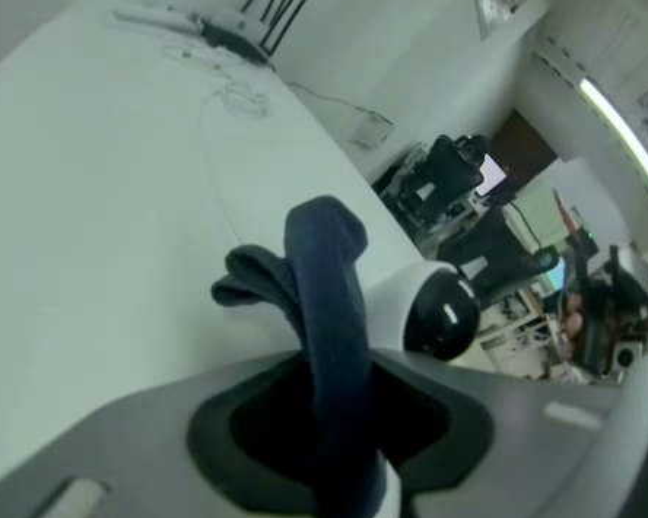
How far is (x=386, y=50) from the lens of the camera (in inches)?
28.44

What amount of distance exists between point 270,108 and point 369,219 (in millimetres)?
288

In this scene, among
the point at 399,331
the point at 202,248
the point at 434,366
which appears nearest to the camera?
the point at 434,366

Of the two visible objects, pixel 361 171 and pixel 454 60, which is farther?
pixel 361 171

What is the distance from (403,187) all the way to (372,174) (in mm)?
357

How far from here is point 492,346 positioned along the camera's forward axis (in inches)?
75.54

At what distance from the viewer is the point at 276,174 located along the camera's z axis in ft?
0.865

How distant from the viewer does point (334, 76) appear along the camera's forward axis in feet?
2.686

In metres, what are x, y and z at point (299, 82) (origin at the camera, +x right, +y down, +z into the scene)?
(-0.105, -0.755, 0.772)

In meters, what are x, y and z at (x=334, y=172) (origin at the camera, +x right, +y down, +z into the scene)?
(0.019, -0.150, 0.365)

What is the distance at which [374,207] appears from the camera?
1.245 ft

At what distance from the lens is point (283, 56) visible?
64.6cm

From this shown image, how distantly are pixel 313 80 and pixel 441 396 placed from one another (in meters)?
1.111

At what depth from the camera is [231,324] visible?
145 millimetres

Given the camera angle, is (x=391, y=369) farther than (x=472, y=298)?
No

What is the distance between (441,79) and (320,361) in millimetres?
1622

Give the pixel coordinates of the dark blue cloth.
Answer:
(332, 308)

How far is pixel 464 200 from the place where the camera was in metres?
1.856
